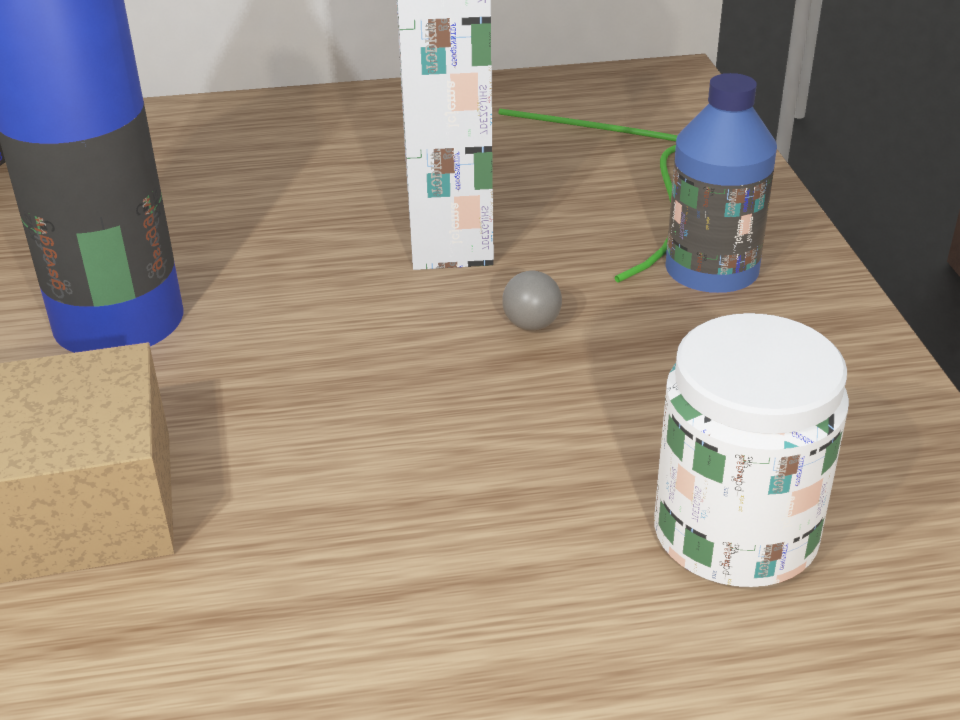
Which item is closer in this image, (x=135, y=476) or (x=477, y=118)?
(x=135, y=476)

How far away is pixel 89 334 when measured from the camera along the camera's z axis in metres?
0.807

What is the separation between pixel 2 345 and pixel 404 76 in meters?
0.322

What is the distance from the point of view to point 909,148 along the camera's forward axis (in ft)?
8.752

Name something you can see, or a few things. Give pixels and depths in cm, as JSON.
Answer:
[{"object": "jar", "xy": [749, 448], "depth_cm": 58.5}, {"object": "ball", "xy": [532, 300], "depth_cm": 80.7}]

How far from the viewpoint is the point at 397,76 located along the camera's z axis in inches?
45.76

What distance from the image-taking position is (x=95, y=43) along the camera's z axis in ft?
2.310

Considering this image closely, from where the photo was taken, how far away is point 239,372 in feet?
2.630

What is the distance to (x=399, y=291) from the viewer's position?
874mm

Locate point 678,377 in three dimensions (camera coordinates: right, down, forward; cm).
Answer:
(9.7, 0.9, 60.8)

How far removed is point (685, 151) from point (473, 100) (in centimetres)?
14.4

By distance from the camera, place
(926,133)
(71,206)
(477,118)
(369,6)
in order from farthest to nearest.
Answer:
1. (926,133)
2. (369,6)
3. (477,118)
4. (71,206)

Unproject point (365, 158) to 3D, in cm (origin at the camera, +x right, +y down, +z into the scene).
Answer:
(-9.5, -16.8, 103.5)

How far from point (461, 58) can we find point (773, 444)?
0.353 metres

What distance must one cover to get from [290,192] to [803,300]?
40.7 cm

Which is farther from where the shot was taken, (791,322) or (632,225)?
(632,225)

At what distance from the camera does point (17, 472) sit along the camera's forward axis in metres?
0.622

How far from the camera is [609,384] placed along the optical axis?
2.577 ft
